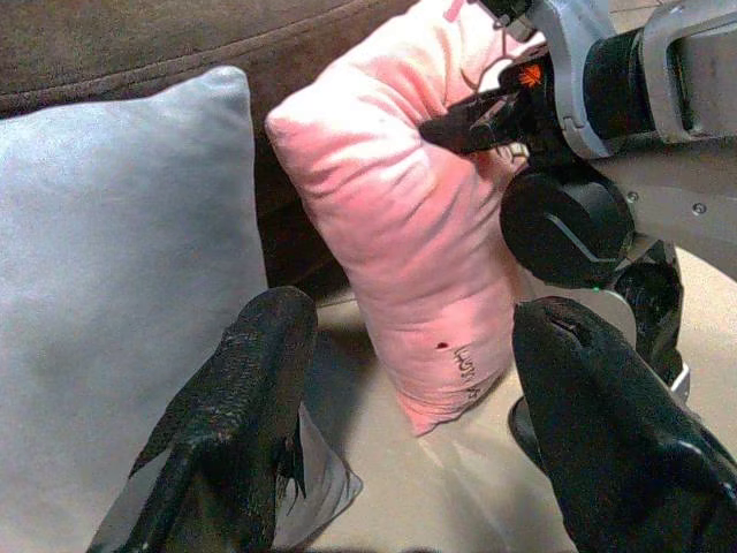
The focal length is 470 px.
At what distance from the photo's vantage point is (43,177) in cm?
18.9

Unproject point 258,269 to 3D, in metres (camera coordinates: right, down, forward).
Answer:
(-0.067, -0.004, 0.281)

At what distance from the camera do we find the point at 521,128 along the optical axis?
266mm

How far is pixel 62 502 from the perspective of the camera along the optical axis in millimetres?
234

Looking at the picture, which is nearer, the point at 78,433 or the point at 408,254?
the point at 78,433

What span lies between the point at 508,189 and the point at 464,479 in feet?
1.128

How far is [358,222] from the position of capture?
1.141 feet

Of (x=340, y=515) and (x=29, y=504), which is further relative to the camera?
(x=340, y=515)

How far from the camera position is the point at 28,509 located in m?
0.232

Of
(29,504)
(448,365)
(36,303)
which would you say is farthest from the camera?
(448,365)

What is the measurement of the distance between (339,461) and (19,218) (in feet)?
1.288

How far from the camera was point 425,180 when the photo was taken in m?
0.335

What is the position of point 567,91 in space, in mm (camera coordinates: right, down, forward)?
(95, -89, 228)

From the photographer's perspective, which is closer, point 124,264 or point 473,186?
point 124,264

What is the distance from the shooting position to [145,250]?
0.687 feet

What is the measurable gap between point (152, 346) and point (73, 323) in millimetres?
35

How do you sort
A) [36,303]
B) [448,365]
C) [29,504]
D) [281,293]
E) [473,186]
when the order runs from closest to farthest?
[281,293]
[36,303]
[29,504]
[473,186]
[448,365]

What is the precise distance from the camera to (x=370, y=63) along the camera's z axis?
1.067 ft

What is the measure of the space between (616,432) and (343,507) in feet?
1.549

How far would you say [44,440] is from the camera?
214 millimetres

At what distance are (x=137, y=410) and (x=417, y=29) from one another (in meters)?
0.302

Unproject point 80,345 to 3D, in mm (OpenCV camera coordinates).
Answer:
(-127, 30, 205)

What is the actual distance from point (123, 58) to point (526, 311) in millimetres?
249
